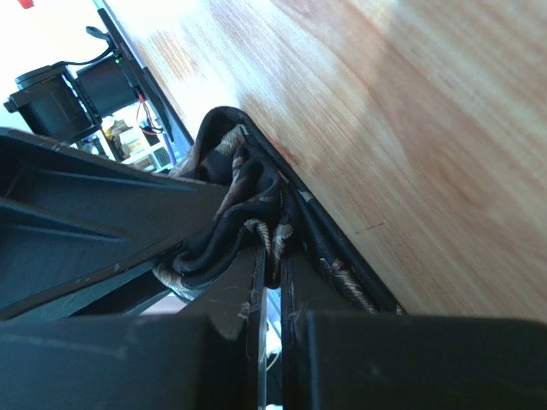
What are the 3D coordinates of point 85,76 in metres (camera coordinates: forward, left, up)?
(0.494, 0.224, 0.153)

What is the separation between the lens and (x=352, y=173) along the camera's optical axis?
0.09m

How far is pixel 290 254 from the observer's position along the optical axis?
0.13 meters

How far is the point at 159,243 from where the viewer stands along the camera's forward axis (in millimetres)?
128

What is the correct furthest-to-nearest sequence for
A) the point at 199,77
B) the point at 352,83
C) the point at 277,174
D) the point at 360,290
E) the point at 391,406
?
the point at 199,77 → the point at 277,174 → the point at 360,290 → the point at 352,83 → the point at 391,406

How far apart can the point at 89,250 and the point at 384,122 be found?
0.322 feet

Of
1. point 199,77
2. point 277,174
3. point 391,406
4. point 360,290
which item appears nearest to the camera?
point 391,406

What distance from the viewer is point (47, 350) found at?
0.03 m

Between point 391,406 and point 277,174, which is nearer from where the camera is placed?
point 391,406

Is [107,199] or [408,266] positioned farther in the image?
[107,199]

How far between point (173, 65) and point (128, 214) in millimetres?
147

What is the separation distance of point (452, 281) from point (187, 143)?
0.42 meters

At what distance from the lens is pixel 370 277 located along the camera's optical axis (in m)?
0.11

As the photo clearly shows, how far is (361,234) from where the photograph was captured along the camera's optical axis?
0.11 metres

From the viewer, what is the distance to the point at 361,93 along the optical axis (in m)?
0.07

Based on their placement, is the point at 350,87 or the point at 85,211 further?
the point at 85,211

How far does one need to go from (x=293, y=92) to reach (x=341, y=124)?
0.066 feet

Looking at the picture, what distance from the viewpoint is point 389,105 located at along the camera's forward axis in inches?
2.52

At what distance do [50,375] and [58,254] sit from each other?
0.10 meters

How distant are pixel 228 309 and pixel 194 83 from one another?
0.16 m

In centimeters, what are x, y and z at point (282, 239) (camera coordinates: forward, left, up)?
(12.9, -0.3, -1.0)

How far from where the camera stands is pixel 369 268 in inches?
4.44

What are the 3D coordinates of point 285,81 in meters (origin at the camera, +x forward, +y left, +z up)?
(0.099, -0.003, 0.029)
